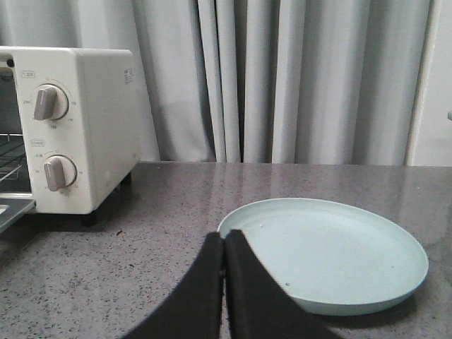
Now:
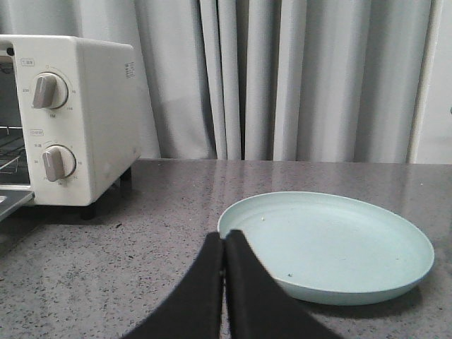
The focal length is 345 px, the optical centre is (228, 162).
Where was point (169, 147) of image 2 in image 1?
[169, 150]
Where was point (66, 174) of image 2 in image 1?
[66, 183]
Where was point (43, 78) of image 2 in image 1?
[43, 91]
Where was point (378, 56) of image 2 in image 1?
[377, 59]
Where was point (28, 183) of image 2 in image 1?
[30, 191]
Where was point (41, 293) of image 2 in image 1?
[44, 303]
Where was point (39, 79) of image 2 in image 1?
[40, 92]
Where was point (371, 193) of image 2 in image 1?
[368, 197]
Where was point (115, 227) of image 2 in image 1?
[116, 234]
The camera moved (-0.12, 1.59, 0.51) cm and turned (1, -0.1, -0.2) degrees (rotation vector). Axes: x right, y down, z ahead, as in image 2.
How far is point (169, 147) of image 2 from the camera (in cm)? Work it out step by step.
Same point in image 1: (169, 150)
Lens distortion: small
With the camera's turn undone = (169, 150) rotated by (-1, 0.1, 0.2) degrees = (170, 156)
Parallax in y = 156 − 147 = 9 px, too small to triangulate
Depth by eye ≈ 72.3 cm
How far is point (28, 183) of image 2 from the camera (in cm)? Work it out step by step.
Same point in image 1: (30, 191)
Lens distortion: small
With the camera's turn undone = (30, 191) rotated by (-1, 0.1, 0.2) degrees = (30, 196)
Parallax in y = 196 − 183 = 13 px
Pixels from centre = 196 − 162 = 34 px
Depth = (focal length × move down − pixels from centre × move ahead) / parallax = (345 × 1.59 − 34 × 0.51) / 13 = (548.55 − 17.34) / 13 = 531.21 / 13 = 40.9 cm
